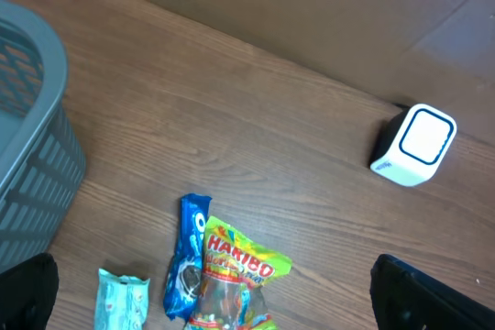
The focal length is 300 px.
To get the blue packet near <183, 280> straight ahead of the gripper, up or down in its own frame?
down

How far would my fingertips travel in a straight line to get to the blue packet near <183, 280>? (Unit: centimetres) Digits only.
37.3

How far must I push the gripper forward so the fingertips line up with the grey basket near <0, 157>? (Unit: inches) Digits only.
5.2

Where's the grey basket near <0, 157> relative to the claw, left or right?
left

